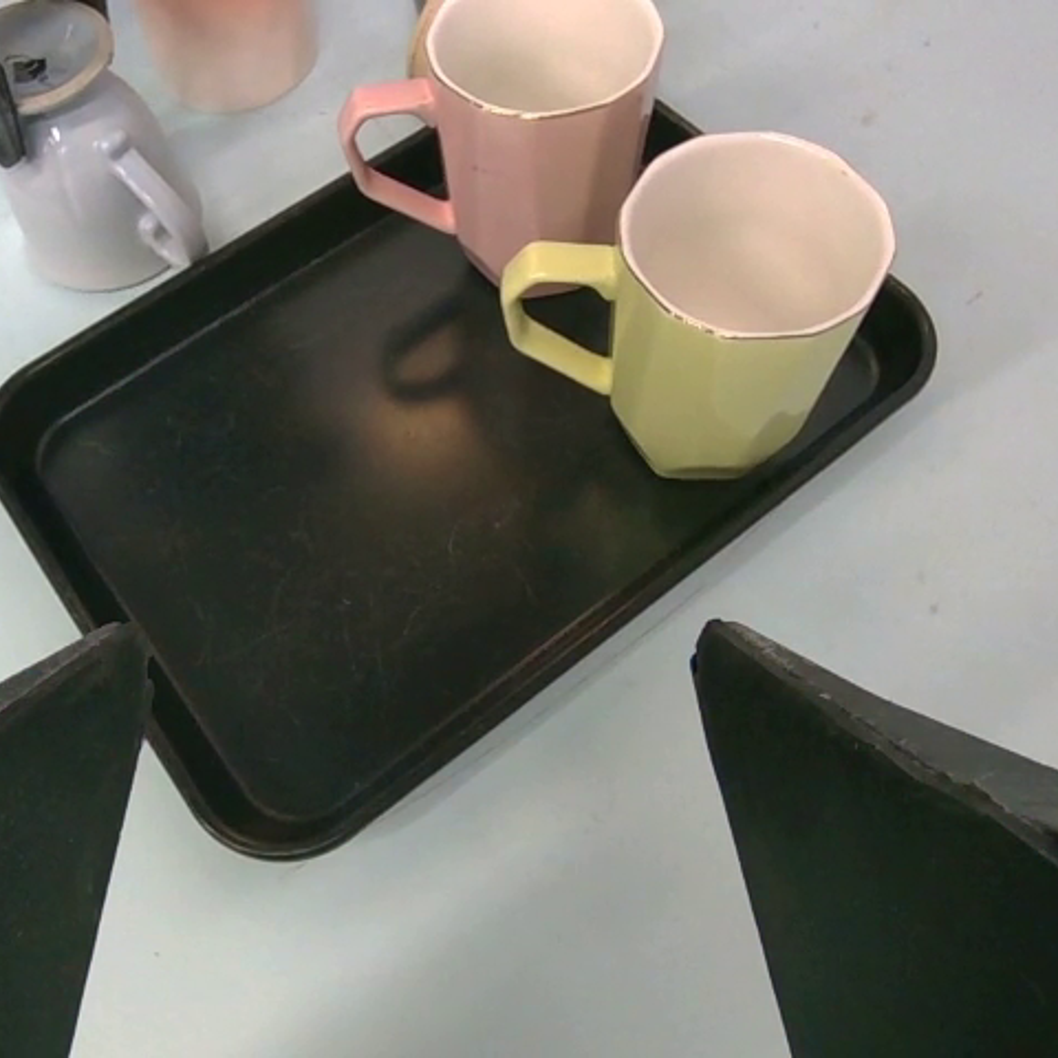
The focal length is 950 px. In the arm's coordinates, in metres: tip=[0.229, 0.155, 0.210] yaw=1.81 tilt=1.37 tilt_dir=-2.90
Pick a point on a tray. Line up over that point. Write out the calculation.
Tray: pixel (309, 483)
Spot straight below the gripper: (456, 852)
Offset right in the picture ≈ -0.058 m
Offset up in the picture ≈ 0.145 m
Picture right, in the arm's axes = (cos(yaw), sin(yaw)) = (cos(1.81), sin(1.81)) = (-0.237, 0.972)
Picture up, in the arm's axes = (-sin(yaw), cos(yaw)) = (-0.972, -0.237)
Move = offset right × picture right + offset up × picture up = -0.058 × (-0.237, 0.972) + 0.145 × (-0.972, -0.237) = (-0.127, -0.091) m
Goal = tip + move = (0.229, 0.155) + (-0.127, -0.091) = (0.102, 0.064) m
Length of the move = √((-0.127)² + (-0.091)²) = 0.156 m
Lined up before the move (within 0.02 m)? 0.156 ≥ 0.02, so no
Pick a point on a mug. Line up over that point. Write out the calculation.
Mug: pixel (737, 276)
Spot straight below the gripper: (456, 852)
Offset right in the picture ≈ 0.101 m
Offset up in the picture ≈ 0.173 m
Picture right, in the arm's axes = (cos(yaw), sin(yaw)) = (cos(1.81), sin(1.81)) = (-0.237, 0.972)
Picture up, in the arm's axes = (-sin(yaw), cos(yaw)) = (-0.972, -0.237)
Move = offset right × picture right + offset up × picture up = 0.101 × (-0.237, 0.972) + 0.173 × (-0.972, -0.237) = (-0.192, 0.057) m
Goal = tip + move = (0.229, 0.155) + (-0.192, 0.057) = (0.037, 0.212) m
Length of the move = √((-0.192)² + 0.057²) = 0.200 m
Lined up before the move (within 0.02 m)? 0.200 ≥ 0.02, so no
